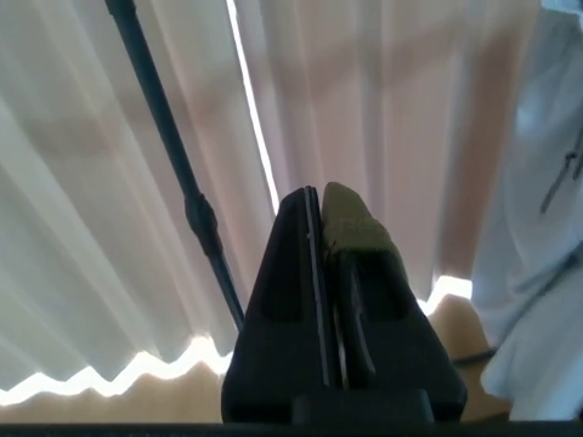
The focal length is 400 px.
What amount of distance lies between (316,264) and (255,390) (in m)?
0.038

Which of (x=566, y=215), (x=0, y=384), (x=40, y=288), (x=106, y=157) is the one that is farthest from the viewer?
(x=0, y=384)

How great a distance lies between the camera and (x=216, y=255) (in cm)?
51.0

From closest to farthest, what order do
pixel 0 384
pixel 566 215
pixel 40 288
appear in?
pixel 566 215
pixel 40 288
pixel 0 384

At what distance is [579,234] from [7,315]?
1140 millimetres

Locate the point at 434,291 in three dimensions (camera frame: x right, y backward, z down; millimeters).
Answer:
(424, -1188, 220)

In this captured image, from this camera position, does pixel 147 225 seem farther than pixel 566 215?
Yes

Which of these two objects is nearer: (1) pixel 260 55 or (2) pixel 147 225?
(1) pixel 260 55

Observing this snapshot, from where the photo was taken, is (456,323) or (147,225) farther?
(456,323)

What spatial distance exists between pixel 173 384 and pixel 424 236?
826mm

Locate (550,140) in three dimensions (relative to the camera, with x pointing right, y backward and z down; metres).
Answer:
(0.360, -0.551, -0.109)

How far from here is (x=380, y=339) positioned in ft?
0.277

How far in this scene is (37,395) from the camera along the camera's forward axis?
1167 millimetres

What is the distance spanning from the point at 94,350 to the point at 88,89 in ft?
2.505

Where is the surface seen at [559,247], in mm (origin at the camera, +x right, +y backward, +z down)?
(394, -583, 42)

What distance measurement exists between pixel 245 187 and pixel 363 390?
0.754 meters

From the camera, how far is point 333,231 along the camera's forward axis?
0.370 ft

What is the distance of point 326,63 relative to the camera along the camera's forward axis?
2.237 feet

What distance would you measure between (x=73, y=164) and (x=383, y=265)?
0.737m

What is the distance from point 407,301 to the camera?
93 millimetres

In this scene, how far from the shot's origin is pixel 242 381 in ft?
0.254

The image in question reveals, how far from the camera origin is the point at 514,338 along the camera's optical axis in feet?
2.459

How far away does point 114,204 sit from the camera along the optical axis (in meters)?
0.781
